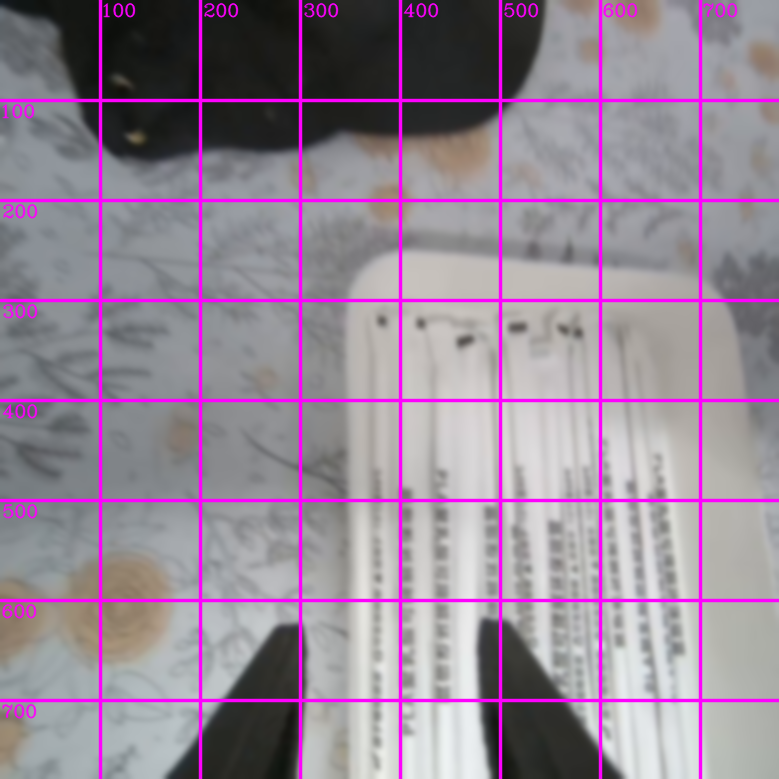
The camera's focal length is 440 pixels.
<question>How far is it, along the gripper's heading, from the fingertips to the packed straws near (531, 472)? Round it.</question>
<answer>Roughly 0.11 m ahead of the tips.</answer>
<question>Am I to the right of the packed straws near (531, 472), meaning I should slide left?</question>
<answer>No</answer>
